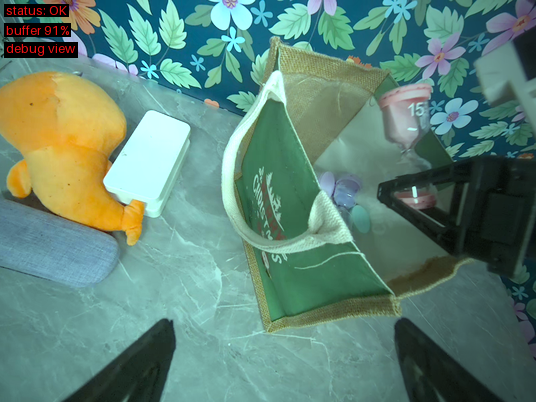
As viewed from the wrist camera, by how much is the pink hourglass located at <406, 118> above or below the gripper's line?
Up 2.3 in.
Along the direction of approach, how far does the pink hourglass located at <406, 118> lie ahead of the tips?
6.1 in.
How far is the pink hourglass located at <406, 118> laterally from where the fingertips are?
Right 4.3 in.
